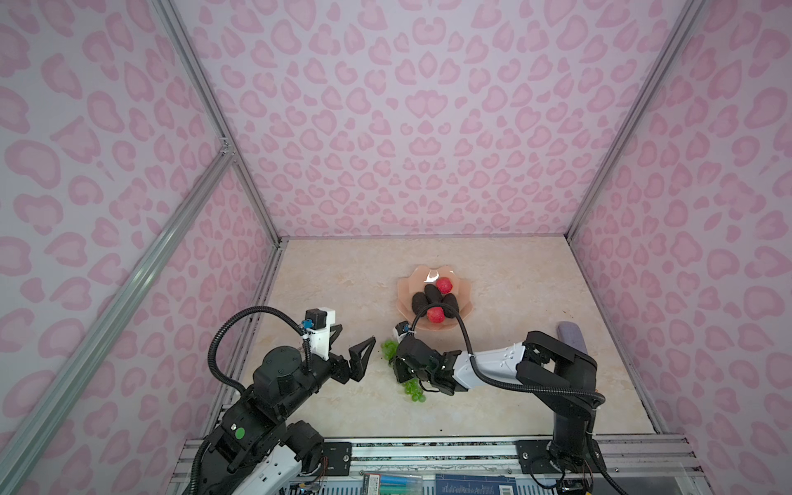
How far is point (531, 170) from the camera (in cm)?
105.0
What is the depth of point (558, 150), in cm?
99.0
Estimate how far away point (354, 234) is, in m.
1.267
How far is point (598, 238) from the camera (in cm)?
110.6
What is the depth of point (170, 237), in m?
0.695
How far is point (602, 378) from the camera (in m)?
0.881
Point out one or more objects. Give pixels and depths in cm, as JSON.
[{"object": "diagonal aluminium frame bar", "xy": [223, 153], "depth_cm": 92.1}]
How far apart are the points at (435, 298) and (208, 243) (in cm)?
68.7
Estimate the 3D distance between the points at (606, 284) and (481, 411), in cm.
63.7
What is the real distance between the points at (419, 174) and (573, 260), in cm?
66.8
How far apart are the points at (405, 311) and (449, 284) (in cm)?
17.0
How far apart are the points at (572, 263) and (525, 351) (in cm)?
77.3
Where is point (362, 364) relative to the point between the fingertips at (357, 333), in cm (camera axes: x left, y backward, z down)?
-2.0, 6.0, 4.8
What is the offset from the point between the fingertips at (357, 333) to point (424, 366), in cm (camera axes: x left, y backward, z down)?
-14.7, -2.6, 8.1
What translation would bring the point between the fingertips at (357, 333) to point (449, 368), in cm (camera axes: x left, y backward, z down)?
-19.8, 0.2, 7.5
